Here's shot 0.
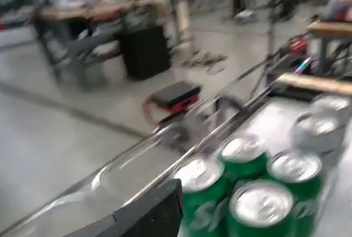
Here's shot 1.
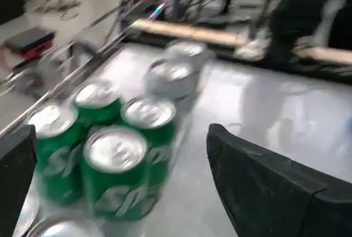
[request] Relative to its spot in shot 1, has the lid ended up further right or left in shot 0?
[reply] right
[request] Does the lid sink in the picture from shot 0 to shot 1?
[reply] no
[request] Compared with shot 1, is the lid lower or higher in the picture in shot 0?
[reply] lower
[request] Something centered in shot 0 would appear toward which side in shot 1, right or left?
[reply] left
